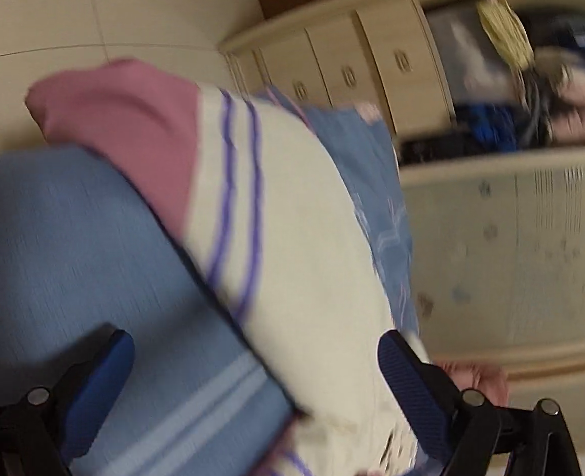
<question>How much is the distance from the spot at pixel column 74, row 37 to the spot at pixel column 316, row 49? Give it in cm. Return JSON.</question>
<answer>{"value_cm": 71.1}</answer>
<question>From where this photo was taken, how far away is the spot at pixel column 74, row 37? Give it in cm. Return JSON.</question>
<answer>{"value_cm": 50.9}</answer>
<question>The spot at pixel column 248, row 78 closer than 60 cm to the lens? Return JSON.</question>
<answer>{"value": false}</answer>
